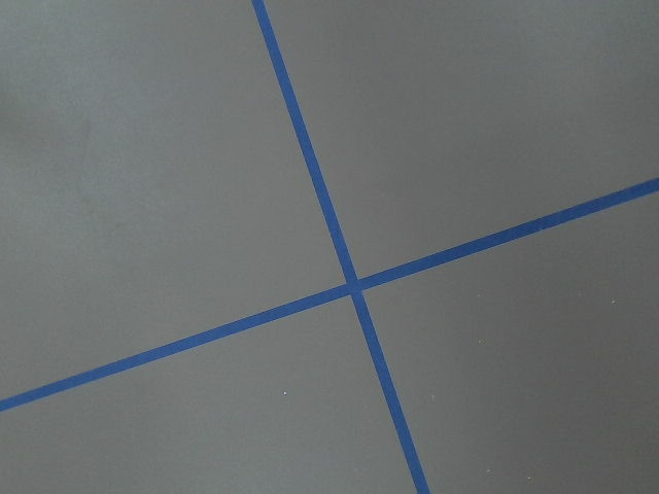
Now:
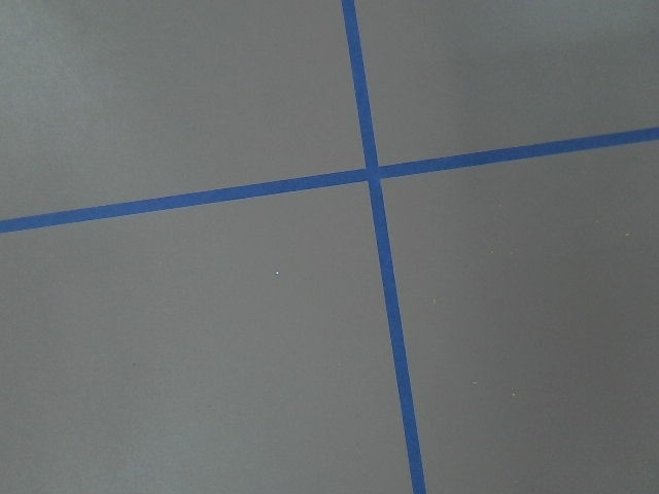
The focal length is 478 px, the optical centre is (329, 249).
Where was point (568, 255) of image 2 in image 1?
[558, 332]
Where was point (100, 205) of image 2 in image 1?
[125, 357]
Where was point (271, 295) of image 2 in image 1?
[283, 415]
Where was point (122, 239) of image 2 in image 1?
[147, 384]
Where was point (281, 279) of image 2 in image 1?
[289, 398]
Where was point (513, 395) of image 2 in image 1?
[530, 478]
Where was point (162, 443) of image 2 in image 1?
out of view
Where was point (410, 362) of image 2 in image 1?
[422, 460]
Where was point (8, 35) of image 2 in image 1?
[30, 226]
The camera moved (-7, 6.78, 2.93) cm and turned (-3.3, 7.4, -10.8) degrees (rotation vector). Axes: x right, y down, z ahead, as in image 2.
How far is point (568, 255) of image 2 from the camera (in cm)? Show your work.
In image 1: (558, 332)
Lens distortion: small
Corrected for the turn = (558, 332) rotated by (3.3, -7.4, 10.8) degrees = (469, 334)
Parallax in x = 469 - 568 = -99 px
Pixels from centre = 469 - 329 = 140 px
Depth = (focal length * move right - pixels from centre * move ahead) / parallax = (478 * (-7) - 140 * 2.93) / (-99) = (-3346 - 410.2) / (-99) = -3756.2 / (-99) = 37.9 cm
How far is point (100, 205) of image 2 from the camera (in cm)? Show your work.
In image 1: (125, 357)
Lens distortion: small
Corrected for the turn = (125, 357) rotated by (3.3, -7.4, 10.8) degrees = (34, 287)
Parallax in y = 287 - 205 = 82 px
Pixels from centre = 287 - 249 = 38 px
Depth = (focal length * move down - pixels from centre * move ahead) / parallax = (478 * 6.78 - 38 * 2.93) / 82 = (3240.84 - 111.34) / 82 = 3129.5 / 82 = 38.2 cm
